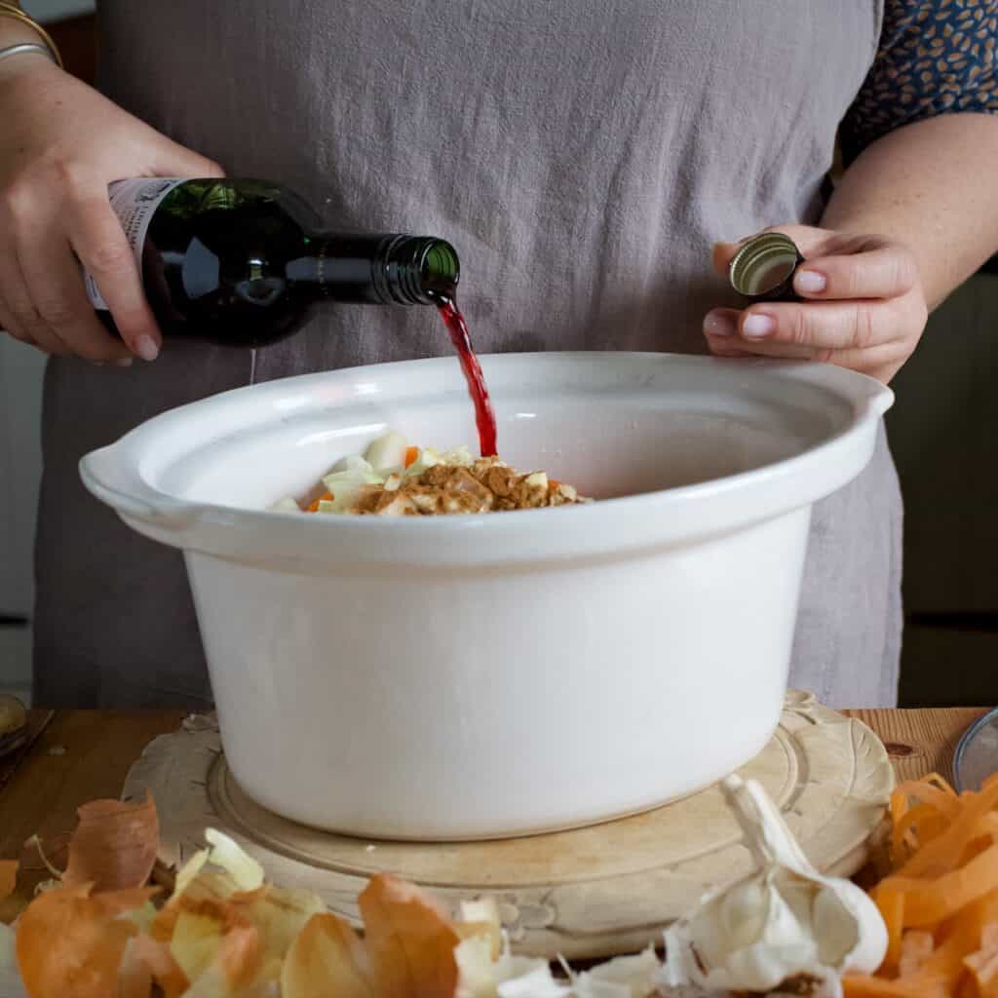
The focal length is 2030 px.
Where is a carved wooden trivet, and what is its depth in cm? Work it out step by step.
Position in the image: (559, 865)
Endpoints: (165, 847), (877, 824)
Apparent span = √((877 − 165)² + (847 − 824)²) = 712 px
True span ≈ 27.7 cm
Distance = focal length × true span ÷ apparent span = 2030 × 27.7 ÷ 712 = 79.0 cm
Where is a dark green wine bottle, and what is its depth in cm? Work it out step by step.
Position in the image: (262, 261)
Endpoints: (86, 277), (457, 280)
Apparent span = √((457 − 86)² + (280 − 277)²) = 371 px
True span ≈ 17.4 cm
Distance = focal length × true span ÷ apparent span = 2030 × 17.4 ÷ 371 = 95.2 cm
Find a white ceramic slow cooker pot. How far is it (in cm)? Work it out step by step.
Position in the image: (500, 598)
Endpoints: (201, 623), (805, 539)
Apparent span = √((805 − 201)² + (623 − 539)²) = 610 px
True span ≈ 23.3 cm
Distance = focal length × true span ÷ apparent span = 2030 × 23.3 ÷ 610 = 77.5 cm
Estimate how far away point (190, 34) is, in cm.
101.3
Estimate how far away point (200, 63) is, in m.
1.017
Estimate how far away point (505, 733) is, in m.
0.761
